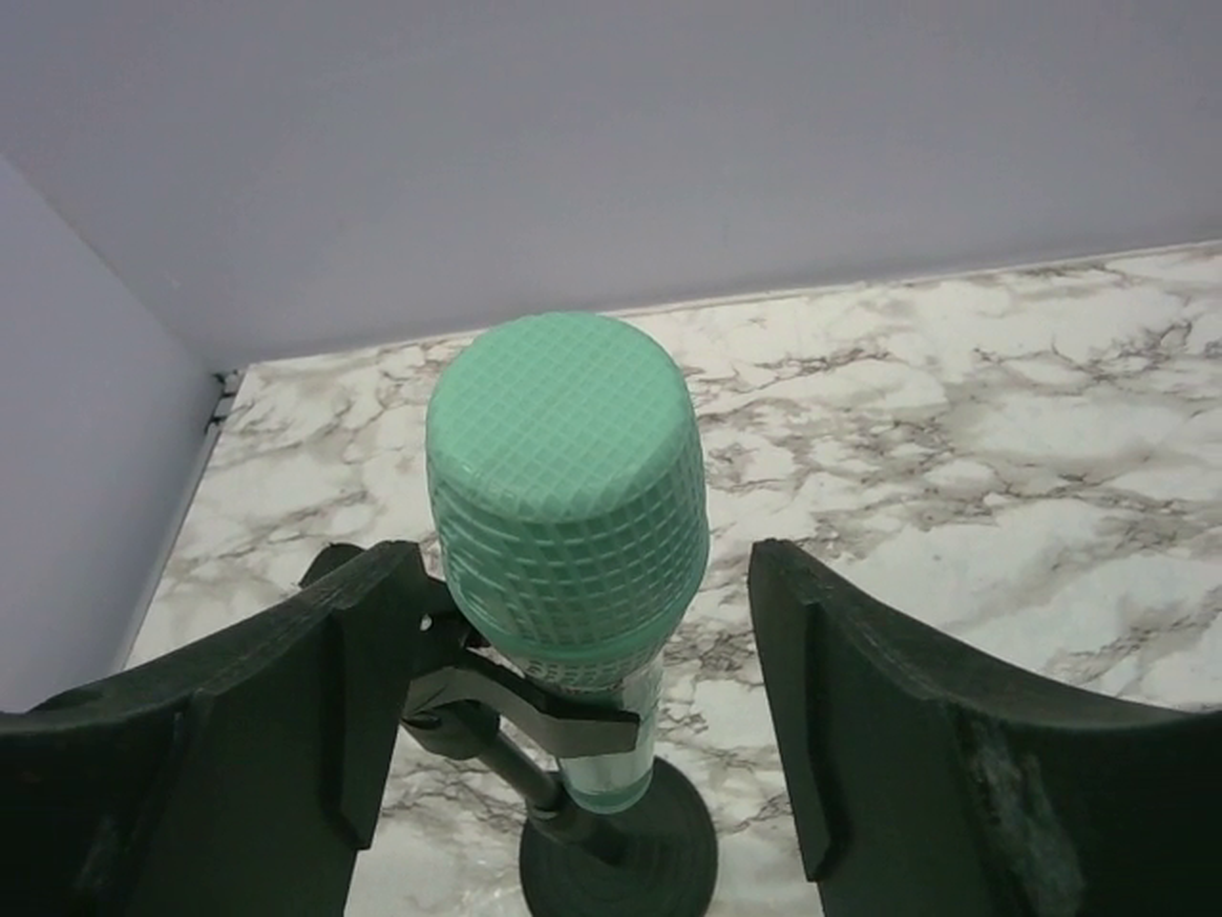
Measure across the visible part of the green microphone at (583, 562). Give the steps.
Physical size ≈ 4.1 cm
Opposite edges: (446, 575), (707, 552)
Size in the image = √((707 - 446)² + (575 - 552)²) = 262 px
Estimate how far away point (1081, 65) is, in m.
0.484
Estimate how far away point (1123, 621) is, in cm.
43.0
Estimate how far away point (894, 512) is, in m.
0.499
